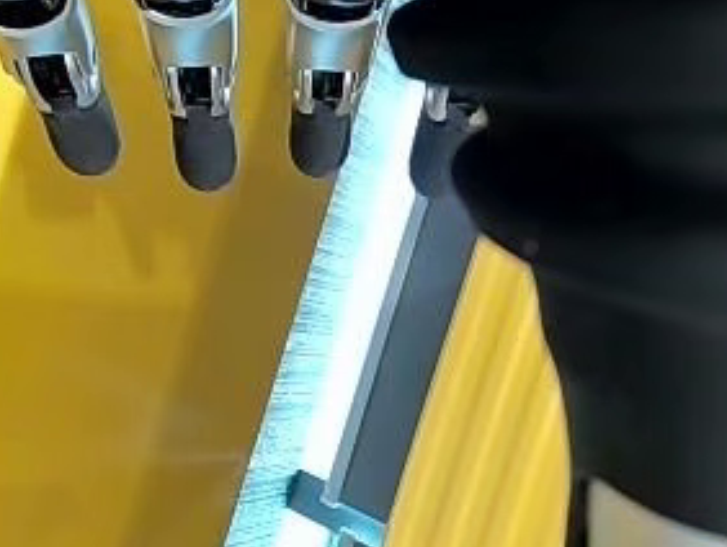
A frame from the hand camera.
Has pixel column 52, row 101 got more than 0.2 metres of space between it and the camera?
No.
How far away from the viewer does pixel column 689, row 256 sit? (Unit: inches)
About 1.9 inches.
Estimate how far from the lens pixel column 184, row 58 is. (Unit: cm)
About 13.2 centimetres.
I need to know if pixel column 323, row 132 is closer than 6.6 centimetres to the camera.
No.
